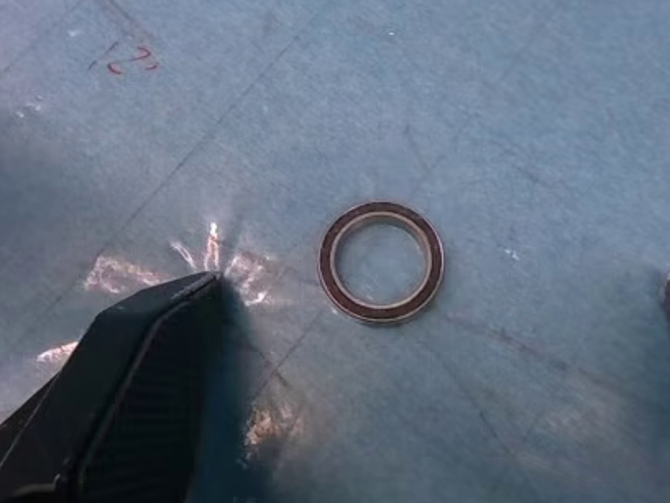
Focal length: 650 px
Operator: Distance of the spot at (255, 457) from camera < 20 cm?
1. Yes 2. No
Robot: 1
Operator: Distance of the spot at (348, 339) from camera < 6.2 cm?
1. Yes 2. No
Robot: 2
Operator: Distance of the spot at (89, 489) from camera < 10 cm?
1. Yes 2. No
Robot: 1
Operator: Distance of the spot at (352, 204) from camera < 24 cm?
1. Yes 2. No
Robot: 1
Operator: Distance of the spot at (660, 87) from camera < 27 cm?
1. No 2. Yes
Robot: 2
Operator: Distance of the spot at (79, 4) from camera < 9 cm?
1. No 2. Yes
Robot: 1
